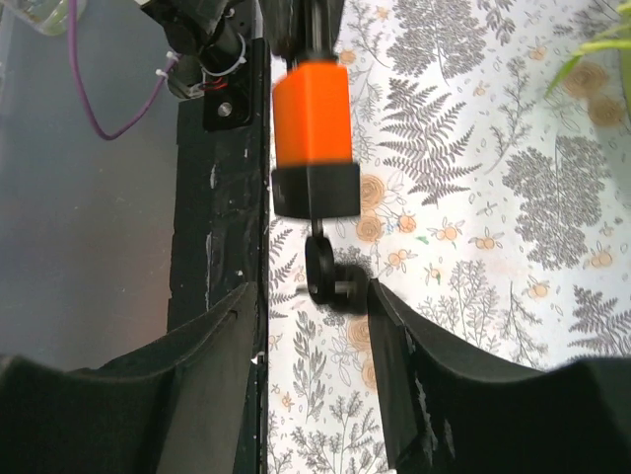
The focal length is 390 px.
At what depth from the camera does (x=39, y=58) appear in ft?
2.151

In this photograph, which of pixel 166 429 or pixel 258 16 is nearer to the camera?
pixel 166 429

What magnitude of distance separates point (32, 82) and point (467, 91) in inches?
27.34

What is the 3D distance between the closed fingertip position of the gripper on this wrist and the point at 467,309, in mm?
264

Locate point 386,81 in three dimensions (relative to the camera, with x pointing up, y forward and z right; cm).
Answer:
(18.3, 44.2, 8.1)

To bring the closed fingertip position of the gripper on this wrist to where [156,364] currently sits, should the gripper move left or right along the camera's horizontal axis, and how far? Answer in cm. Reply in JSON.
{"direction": "left", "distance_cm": 2.9}

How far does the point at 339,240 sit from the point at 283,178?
1.009 ft

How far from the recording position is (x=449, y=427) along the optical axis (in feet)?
0.197

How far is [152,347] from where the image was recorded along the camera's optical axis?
8.6 cm

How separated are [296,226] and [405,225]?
120 millimetres

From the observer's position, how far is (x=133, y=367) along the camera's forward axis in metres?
0.070

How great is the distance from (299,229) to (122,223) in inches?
10.08

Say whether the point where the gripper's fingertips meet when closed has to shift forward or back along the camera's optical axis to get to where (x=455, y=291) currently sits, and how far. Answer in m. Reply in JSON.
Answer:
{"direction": "forward", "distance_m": 0.222}

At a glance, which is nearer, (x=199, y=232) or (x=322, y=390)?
(x=322, y=390)

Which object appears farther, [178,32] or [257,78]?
[257,78]

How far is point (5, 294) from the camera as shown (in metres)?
0.562

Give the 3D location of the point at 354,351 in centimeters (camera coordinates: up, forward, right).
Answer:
(-11.0, 38.8, 3.9)

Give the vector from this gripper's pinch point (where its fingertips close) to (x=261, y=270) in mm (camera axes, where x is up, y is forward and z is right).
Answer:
(-14, 293, -60)

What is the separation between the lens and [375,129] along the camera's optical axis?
433 mm

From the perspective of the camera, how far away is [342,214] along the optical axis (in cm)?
10.9

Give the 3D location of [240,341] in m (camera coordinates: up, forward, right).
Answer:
(-0.030, 0.116, -0.023)

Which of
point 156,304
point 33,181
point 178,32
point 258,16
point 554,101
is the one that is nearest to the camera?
point 554,101

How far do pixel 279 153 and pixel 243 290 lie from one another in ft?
0.166

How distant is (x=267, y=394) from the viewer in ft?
1.336

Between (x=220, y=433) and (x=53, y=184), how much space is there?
62.7cm

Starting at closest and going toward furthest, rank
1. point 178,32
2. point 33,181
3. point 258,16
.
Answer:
point 178,32, point 258,16, point 33,181

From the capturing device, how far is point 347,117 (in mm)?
107
